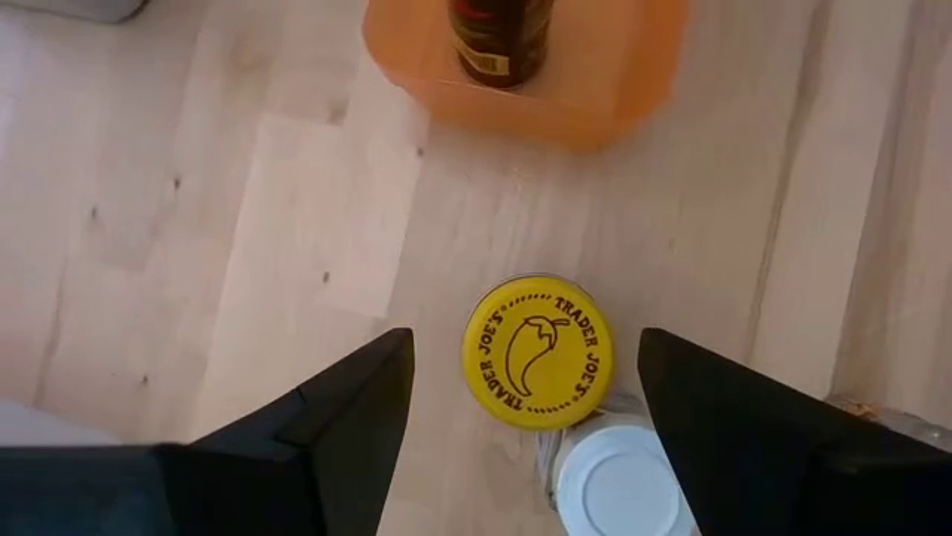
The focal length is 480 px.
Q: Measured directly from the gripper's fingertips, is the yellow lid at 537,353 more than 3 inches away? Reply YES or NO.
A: NO
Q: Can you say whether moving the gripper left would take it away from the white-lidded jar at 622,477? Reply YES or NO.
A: YES
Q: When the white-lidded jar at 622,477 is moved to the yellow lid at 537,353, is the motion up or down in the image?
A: Up
